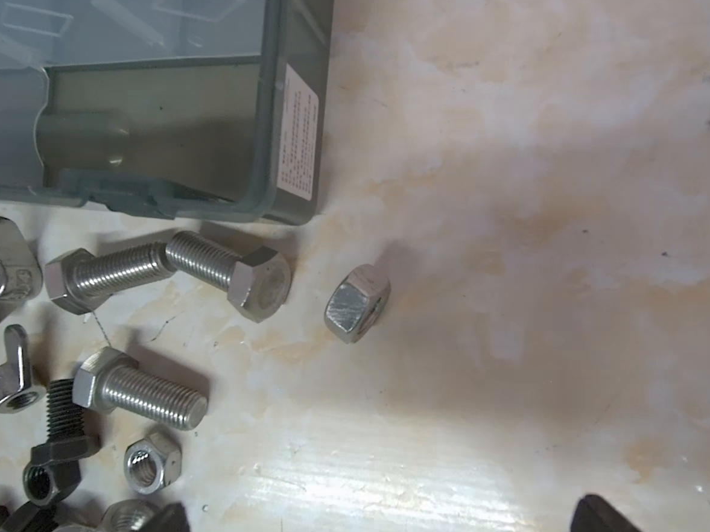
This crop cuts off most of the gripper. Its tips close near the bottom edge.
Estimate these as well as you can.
What lateral offset do the fingertips have to make up to be aligned with the silver hex bolt at [110, 383], in inches? No need to be exact. Format: JSON Positive means right. Answer: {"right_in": -5}
Which way is the silver nut at [356, 305], left or right of the gripper jaws? Format: JSON Answer: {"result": "left"}
How much further along its pointing direction must the tool tip go to reach the level of the silver hex bolt at [110, 383], in inches? No need to be exact. Format: JSON Answer: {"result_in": 3}
